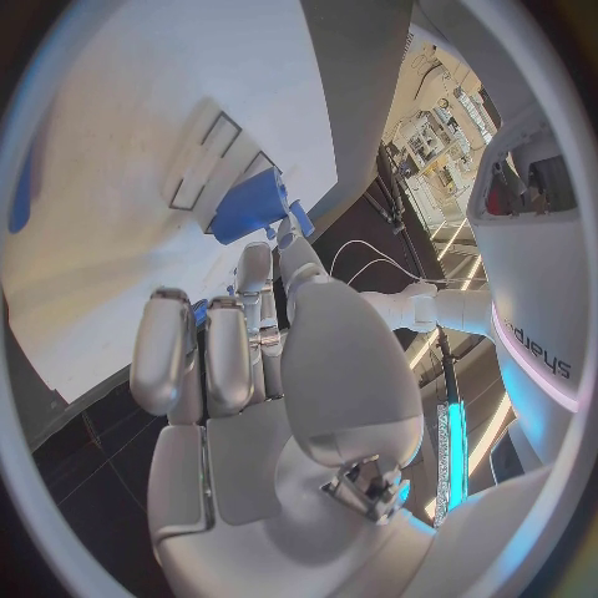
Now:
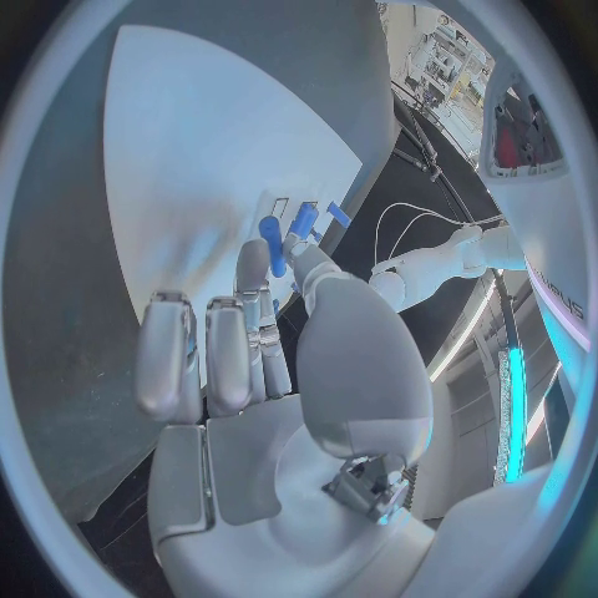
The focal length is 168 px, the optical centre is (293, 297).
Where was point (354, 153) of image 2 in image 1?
[335, 162]
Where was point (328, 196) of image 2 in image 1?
[297, 188]
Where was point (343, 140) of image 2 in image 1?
[332, 129]
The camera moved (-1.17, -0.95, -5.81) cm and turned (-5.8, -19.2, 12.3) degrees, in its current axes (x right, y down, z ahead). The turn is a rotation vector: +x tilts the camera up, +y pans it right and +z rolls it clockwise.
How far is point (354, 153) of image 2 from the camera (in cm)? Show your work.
Same point in image 1: (335, 162)
Lens distortion: too large to triangulate
Depth by eye ≈ 22.1 cm
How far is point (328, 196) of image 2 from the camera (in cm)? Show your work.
Same point in image 1: (297, 188)
Lens distortion: too large to triangulate
Depth by eye ≈ 24.1 cm
